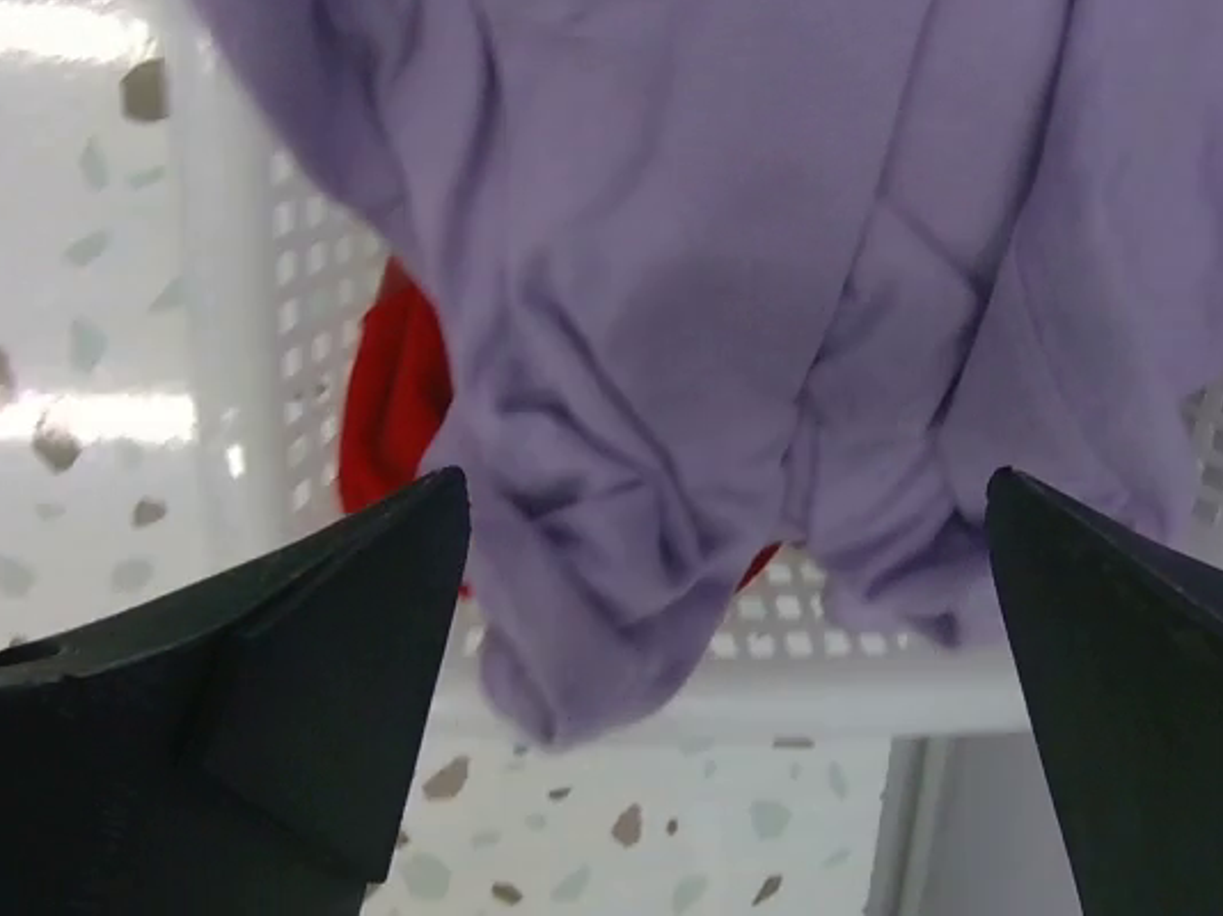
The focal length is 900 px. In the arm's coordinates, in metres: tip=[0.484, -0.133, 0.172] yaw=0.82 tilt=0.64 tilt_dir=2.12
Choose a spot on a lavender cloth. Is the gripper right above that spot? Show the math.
Lavender cloth: pixel (830, 170)
Spot straight below the gripper: (683, 409)
Offset right in the picture ≈ 0.027 m
Offset up in the picture ≈ 0.051 m
Picture right, in the arm's axes = (cos(yaw), sin(yaw)) = (cos(0.82), sin(0.82)) = (0.682, 0.731)
Picture up, in the arm's axes = (-sin(yaw), cos(yaw)) = (-0.731, 0.682)
Move = offset right × picture right + offset up × picture up = 0.027 × (0.682, 0.731) + 0.051 × (-0.731, 0.682) = (-0.019, 0.055) m
New position = tip + move = (0.484, -0.133) + (-0.019, 0.055) = (0.465, -0.078) m
Distance to move = √((-0.019)² + 0.055²) = 0.058 m
Lined up (within 0.02 m)? 0.058 ≥ 0.02, so no
